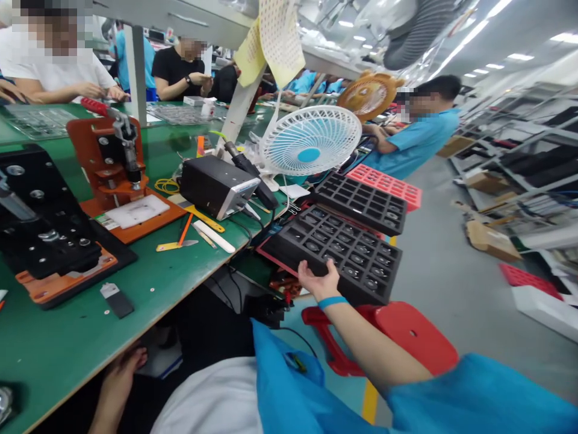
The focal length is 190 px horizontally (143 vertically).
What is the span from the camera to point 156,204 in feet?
1.152

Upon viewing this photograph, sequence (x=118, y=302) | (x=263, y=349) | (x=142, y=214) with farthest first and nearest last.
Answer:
1. (x=263, y=349)
2. (x=142, y=214)
3. (x=118, y=302)

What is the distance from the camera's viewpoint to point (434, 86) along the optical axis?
1539 millimetres

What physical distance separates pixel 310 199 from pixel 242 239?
578 millimetres

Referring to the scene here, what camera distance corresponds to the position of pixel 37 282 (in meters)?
0.155

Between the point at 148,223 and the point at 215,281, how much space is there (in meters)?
0.871

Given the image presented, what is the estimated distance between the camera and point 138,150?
0.257 meters

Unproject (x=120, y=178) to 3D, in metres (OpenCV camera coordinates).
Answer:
(-0.286, -0.094, 0.250)

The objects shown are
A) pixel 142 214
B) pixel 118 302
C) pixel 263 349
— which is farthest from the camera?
pixel 263 349

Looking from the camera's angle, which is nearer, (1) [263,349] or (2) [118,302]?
(2) [118,302]

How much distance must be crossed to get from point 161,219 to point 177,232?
0.167ft

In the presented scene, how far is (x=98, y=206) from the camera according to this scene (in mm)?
270

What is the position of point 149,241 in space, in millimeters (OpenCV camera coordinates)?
(-267, 65, 305)

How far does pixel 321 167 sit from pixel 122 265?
569 millimetres

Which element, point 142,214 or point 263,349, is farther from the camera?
point 263,349

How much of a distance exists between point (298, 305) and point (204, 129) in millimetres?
1483

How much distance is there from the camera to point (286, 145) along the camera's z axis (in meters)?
0.470

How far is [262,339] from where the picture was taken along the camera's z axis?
429 millimetres

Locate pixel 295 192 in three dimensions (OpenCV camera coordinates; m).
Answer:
(0.016, -0.114, 0.704)

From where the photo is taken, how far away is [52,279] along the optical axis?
6.51 inches

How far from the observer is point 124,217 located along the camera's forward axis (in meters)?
0.292

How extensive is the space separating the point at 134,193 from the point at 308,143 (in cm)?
40.2
